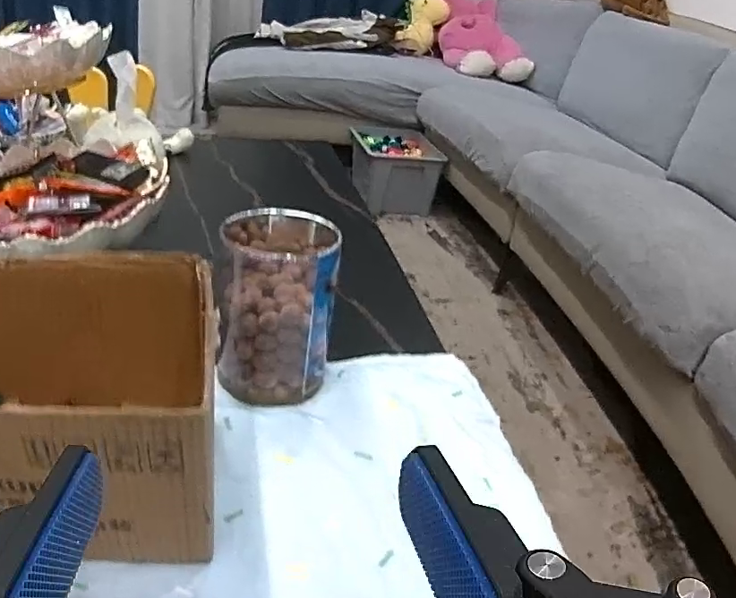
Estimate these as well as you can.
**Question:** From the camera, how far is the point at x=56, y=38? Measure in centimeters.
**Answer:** 46.5 cm.

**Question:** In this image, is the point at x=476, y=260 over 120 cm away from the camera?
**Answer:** Yes.

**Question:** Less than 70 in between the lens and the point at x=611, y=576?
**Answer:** Yes.

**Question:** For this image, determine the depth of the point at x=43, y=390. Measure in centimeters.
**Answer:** 37.8 cm.

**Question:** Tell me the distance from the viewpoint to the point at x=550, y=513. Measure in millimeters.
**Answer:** 887 mm.

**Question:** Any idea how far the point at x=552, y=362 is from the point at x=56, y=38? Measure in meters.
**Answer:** 1.176 m.

